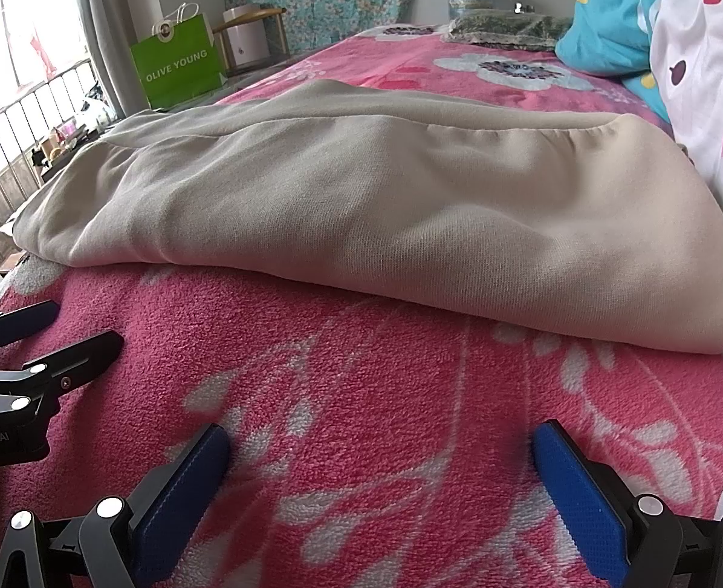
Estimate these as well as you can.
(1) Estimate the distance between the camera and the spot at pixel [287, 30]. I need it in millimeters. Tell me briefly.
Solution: Somewhere near 2446 mm.
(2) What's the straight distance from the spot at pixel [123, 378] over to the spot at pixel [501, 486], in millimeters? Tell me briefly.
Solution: Looks like 149 mm.
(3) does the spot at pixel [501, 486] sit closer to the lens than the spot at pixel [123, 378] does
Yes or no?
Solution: yes
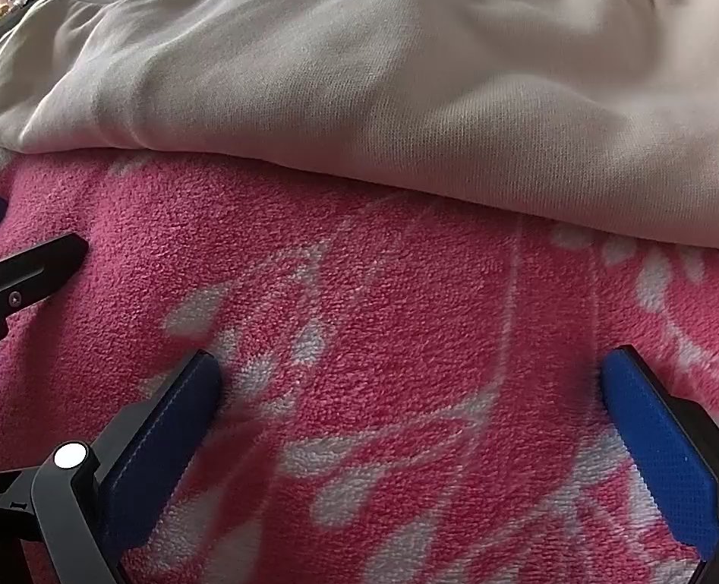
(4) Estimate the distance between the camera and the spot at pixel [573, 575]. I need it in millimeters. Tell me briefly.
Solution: Somewhere near 85 mm.
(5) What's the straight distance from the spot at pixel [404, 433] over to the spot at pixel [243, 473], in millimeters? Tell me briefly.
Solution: Looks like 41 mm.
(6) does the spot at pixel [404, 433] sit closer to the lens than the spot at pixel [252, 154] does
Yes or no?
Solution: yes
